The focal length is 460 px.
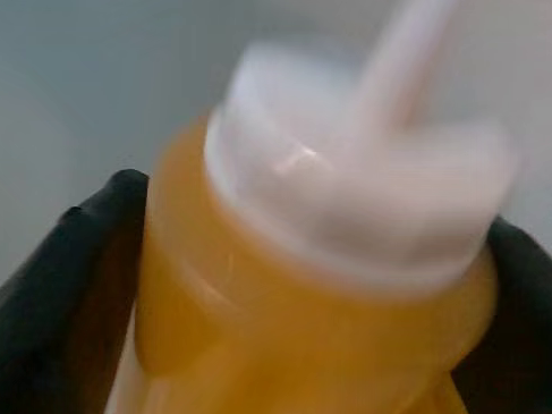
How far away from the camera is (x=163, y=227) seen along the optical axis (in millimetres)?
76

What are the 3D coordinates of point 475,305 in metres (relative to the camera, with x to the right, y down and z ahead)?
(0.031, 0.015, 0.075)

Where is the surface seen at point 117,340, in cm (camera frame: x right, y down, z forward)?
(-2.5, 2.1, 7.1)

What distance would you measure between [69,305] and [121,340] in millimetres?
15

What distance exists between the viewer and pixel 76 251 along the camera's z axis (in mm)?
64

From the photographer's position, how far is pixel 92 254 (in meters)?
0.07

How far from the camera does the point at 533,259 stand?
0.07 m

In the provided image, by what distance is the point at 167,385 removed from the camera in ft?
0.24

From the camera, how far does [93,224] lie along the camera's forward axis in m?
0.07

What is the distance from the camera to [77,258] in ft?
0.21

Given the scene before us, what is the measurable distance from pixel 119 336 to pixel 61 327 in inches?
0.58

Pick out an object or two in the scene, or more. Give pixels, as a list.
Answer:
- white nozzle cap [334,258]

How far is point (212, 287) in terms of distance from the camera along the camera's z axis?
0.07 meters
